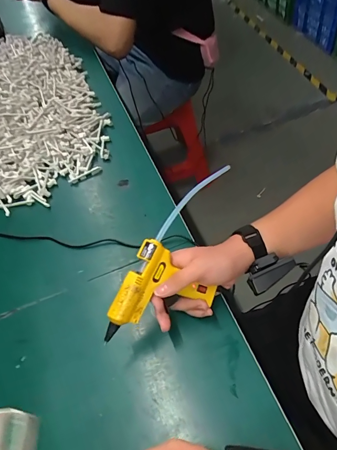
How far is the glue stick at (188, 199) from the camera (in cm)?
50.7
